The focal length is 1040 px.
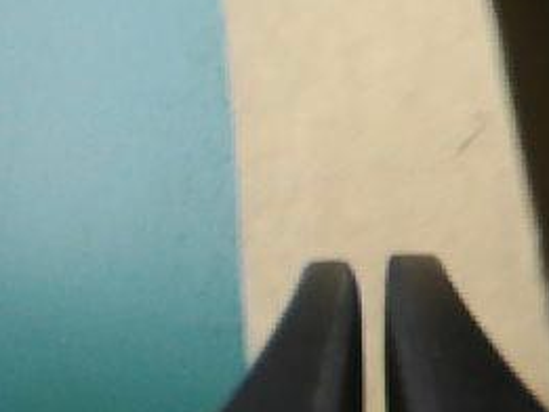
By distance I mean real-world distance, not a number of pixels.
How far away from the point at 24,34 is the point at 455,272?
0.564 m

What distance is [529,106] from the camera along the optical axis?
33.3 centimetres

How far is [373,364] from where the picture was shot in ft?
0.389

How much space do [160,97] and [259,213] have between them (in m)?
0.389

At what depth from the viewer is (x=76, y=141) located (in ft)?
2.031

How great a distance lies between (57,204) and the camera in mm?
628

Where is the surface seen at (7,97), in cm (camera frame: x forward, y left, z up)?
(67.0, 16.8, 6.9)

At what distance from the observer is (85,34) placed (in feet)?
2.034

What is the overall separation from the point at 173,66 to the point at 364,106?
0.409 metres

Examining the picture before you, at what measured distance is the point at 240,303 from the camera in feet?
1.725

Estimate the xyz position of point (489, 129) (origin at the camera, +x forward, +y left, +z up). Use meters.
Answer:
(0.139, -0.029, 0.010)

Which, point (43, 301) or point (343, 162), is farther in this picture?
point (43, 301)

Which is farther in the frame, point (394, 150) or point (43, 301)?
point (43, 301)

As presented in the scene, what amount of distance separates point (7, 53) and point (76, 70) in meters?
0.074

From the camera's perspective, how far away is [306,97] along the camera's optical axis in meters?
0.182

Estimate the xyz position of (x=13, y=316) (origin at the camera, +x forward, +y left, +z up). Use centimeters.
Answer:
(64.8, 15.3, -6.3)

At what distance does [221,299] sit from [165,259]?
47 mm

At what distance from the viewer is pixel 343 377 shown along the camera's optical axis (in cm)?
9.5

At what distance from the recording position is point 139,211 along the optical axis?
0.578m
